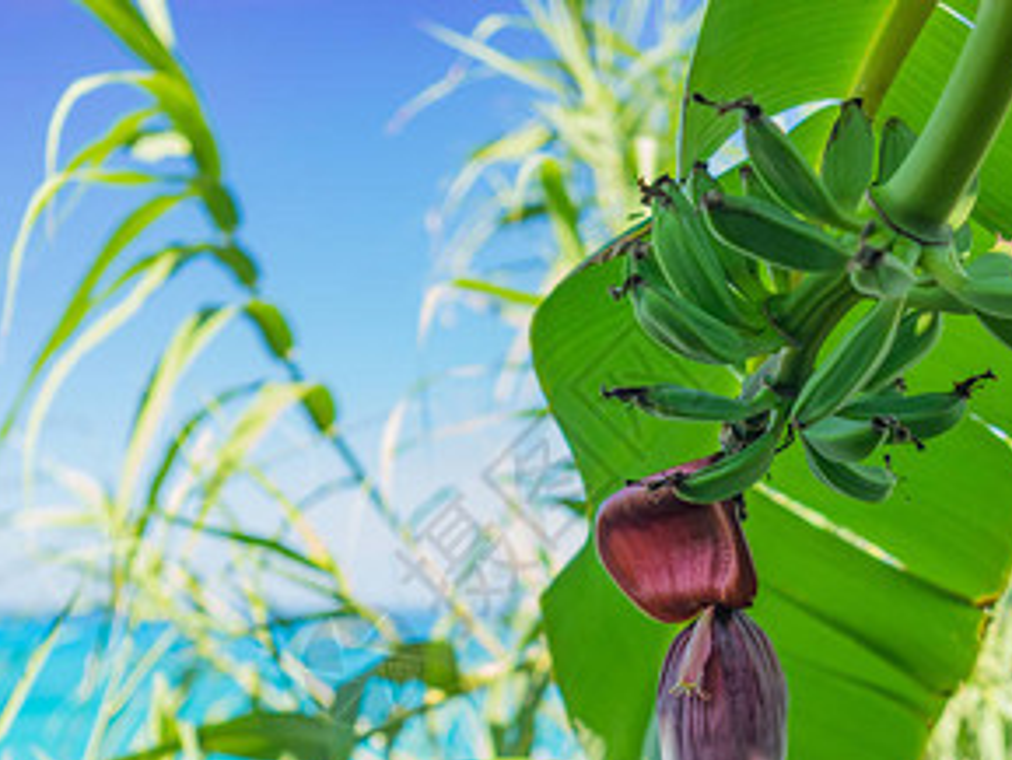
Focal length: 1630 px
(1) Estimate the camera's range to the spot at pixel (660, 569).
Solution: Roughly 102.7 centimeters
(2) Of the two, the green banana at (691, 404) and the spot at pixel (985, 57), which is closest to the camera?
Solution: The spot at pixel (985, 57)
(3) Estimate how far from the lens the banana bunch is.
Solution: Roughly 98.5 centimeters
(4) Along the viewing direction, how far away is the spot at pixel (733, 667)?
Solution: Roughly 99.8 centimeters
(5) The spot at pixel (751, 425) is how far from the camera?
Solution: Roughly 102.4 centimeters
